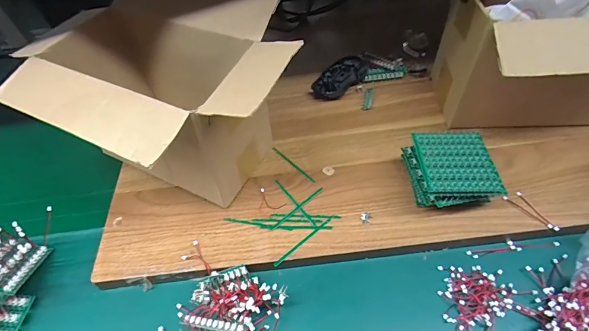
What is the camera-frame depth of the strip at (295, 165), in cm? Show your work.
Edge pixels: (272, 147), (315, 183)
True span across the line of sight ~ 7.9 cm
Span in the image = sqrt((315 - 272)**2 + (183 - 147)**2) = 56 px
Focal length ~ 340 px
Distance from the camera = focal length * true span / span in the image = 340 * 7.9 / 56 = 48.0 cm
